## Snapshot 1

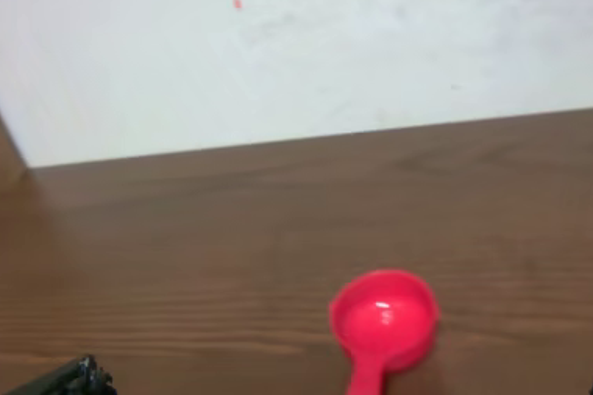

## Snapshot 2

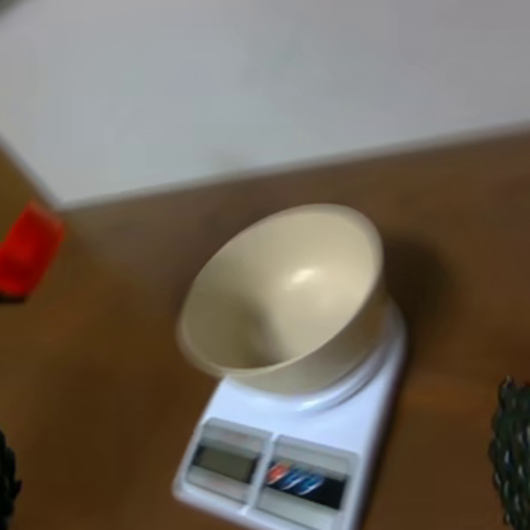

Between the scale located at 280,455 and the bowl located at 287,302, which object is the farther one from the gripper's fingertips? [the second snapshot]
bowl
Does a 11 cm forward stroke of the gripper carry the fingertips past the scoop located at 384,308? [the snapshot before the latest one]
nope
